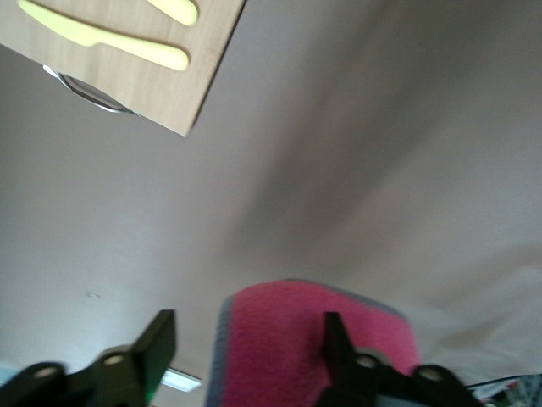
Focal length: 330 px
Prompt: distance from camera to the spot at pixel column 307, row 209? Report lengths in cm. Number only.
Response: 47.1

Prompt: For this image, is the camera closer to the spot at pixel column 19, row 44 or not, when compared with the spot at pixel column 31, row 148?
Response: Yes.

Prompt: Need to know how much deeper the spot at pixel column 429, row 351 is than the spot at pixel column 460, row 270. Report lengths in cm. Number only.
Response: 17.0

